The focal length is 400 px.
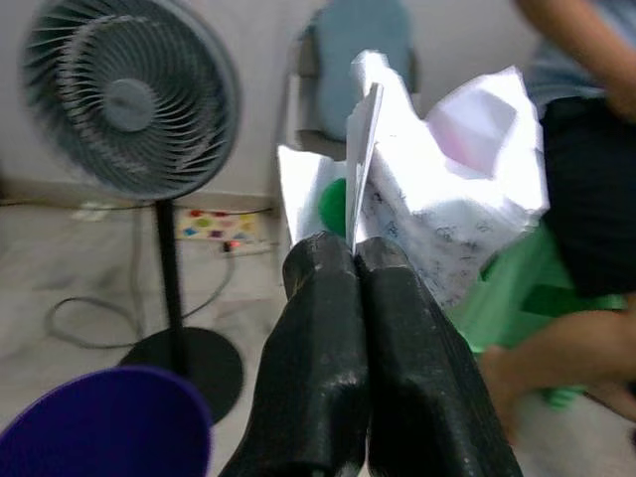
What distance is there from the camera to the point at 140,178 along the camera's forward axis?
54.5cm

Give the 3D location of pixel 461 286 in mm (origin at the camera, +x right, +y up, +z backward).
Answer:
(44, -15, -122)

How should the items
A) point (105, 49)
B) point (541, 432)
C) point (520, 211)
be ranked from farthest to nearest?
1. point (541, 432)
2. point (105, 49)
3. point (520, 211)

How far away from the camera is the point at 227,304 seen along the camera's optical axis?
3.781 feet

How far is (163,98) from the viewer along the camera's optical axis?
19.82 inches

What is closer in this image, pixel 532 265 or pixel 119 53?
pixel 119 53

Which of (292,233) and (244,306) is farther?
(244,306)

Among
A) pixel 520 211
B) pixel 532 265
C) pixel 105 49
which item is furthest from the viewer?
pixel 532 265

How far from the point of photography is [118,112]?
1.646 ft

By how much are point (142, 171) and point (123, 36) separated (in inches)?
6.46

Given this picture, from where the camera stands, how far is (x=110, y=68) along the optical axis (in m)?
0.488

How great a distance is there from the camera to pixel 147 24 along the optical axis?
1.556ft

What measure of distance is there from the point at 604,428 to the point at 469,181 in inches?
47.43

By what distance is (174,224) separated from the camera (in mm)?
740

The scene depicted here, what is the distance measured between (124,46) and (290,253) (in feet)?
1.644

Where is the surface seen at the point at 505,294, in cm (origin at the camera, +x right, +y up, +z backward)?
(41.5, -12.5, -88.4)

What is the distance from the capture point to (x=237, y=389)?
911mm

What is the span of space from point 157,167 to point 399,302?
536 millimetres

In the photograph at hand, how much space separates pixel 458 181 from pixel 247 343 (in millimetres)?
1000

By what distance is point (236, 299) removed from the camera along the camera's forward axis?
3.849 feet

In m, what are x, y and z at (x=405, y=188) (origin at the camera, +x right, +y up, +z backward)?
(0.026, 0.014, -0.115)

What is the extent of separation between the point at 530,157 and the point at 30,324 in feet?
3.914

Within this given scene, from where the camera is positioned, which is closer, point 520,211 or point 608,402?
point 520,211
